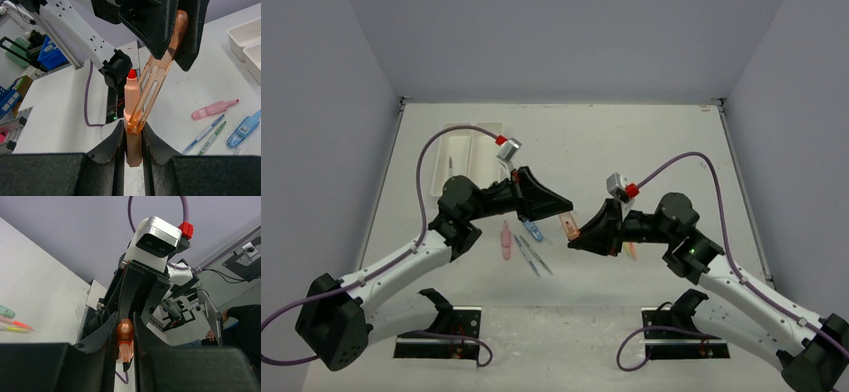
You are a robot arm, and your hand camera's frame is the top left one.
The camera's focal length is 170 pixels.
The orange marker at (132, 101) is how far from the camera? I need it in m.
About 0.112 m.
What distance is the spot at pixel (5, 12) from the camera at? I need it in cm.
About 117.6 cm.
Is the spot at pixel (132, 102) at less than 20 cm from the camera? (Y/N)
Y.
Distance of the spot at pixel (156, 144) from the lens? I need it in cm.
About 9.0 cm.
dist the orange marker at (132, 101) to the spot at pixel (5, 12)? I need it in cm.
About 148.4 cm.
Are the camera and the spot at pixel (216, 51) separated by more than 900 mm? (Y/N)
N.
